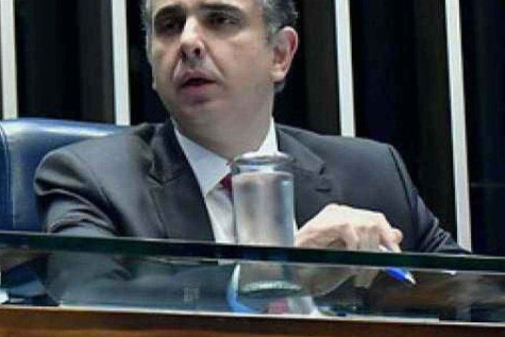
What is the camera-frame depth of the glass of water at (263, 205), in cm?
652.9
